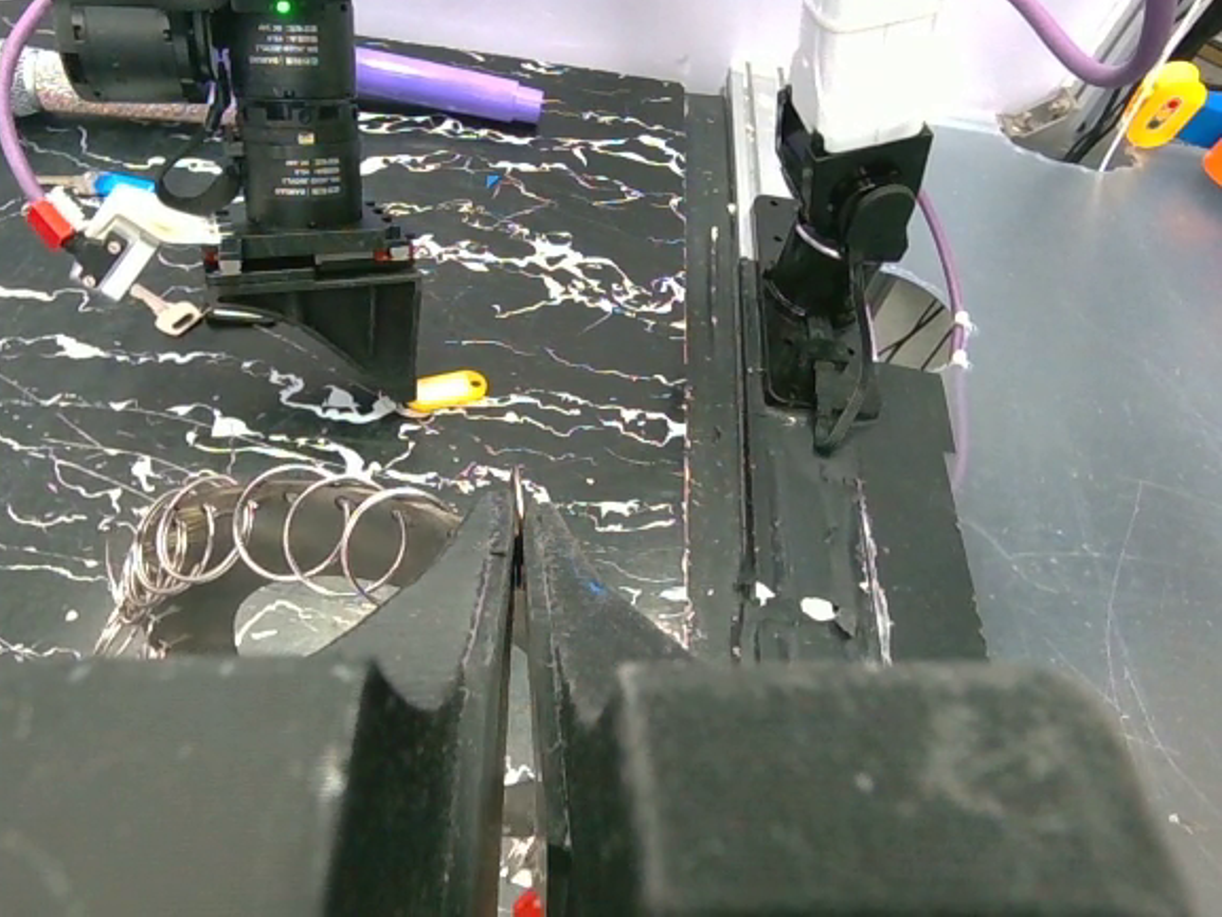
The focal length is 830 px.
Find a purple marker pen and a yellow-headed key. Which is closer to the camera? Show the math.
Purple marker pen: pixel (439, 85), depth ≈ 63.3 cm
Yellow-headed key: pixel (450, 390), depth ≈ 47.7 cm
Compare the depths: 47.7 < 63.3
Answer: yellow-headed key
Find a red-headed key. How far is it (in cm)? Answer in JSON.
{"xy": [45, 223], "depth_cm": 35.3}
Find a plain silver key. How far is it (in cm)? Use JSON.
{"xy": [185, 318], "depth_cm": 49.5}
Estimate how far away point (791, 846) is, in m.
0.030
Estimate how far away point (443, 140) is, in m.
0.630
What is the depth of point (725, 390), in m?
0.517
